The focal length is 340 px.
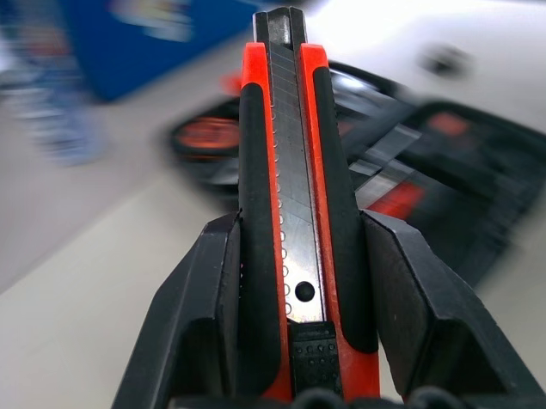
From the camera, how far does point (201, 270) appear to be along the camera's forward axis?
0.07 meters

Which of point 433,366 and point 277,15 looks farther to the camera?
point 277,15

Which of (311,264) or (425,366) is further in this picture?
(311,264)

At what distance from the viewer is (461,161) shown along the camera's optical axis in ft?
0.90

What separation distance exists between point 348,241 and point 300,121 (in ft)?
0.14

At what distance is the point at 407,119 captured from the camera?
1.036ft

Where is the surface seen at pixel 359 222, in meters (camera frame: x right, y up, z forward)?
(0.023, -0.005, 0.090)

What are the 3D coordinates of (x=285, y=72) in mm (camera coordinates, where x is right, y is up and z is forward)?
(4, 45, 116)

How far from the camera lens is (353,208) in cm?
9.2

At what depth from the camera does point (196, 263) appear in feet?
0.22

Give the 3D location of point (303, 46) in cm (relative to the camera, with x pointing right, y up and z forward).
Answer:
(1.1, 5.6, 11.9)

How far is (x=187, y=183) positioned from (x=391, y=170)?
16.8 centimetres

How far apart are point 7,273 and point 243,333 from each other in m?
0.25

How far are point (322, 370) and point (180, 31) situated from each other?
17.30 inches

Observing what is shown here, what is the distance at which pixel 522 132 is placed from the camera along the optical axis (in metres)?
0.29

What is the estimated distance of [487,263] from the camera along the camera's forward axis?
20.4 cm

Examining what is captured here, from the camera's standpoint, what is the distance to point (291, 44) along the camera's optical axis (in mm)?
123

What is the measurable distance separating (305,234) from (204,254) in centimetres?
3.0

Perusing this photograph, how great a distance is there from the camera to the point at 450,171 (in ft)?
0.89

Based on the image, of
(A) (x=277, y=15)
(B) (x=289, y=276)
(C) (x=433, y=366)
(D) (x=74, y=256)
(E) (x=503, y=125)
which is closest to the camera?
(C) (x=433, y=366)

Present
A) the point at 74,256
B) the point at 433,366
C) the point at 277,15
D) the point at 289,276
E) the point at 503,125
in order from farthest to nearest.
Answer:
the point at 503,125 > the point at 74,256 > the point at 277,15 > the point at 289,276 > the point at 433,366

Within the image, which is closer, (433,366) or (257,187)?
(433,366)

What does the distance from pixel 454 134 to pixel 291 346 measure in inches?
11.40
